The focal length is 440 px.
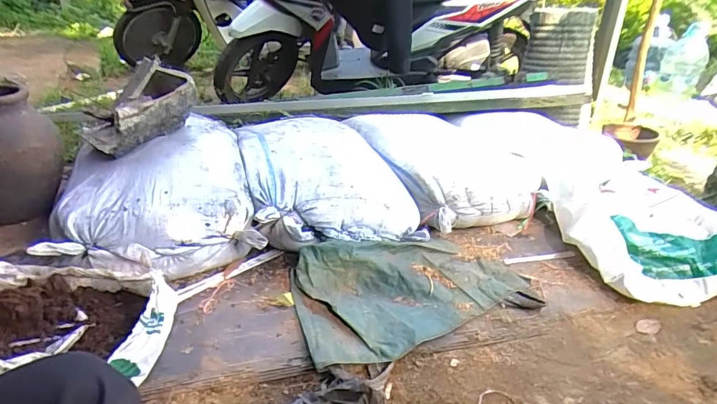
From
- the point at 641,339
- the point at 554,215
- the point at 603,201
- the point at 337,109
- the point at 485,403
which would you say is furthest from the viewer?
the point at 337,109

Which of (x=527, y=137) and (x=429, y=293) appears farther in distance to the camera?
(x=527, y=137)

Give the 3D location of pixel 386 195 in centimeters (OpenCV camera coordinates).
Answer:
(7.0, -1.6, 110.7)

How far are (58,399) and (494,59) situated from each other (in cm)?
253.4

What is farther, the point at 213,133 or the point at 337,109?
the point at 337,109

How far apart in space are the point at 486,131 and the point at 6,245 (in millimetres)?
1410

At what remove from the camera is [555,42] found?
181.7 cm

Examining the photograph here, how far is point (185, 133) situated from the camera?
1152 millimetres

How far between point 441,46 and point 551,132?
37.33 inches

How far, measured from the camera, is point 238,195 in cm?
103.4

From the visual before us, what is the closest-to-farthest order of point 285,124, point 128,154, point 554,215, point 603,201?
point 128,154 < point 603,201 < point 554,215 < point 285,124

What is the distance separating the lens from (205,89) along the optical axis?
98.21 inches

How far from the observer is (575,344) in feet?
2.783

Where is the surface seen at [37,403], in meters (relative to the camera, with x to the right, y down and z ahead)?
(-0.218, 0.137, 0.297)

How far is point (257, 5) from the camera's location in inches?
81.03

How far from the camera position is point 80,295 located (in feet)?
2.797

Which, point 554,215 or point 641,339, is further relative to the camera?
point 554,215

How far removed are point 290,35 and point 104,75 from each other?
1096 millimetres

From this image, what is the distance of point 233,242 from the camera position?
0.985 meters

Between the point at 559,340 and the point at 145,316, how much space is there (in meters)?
0.768

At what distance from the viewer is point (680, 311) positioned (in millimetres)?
958

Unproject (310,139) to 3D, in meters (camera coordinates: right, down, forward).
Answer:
(-0.143, -0.185, 1.293)

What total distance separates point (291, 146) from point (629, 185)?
966 millimetres
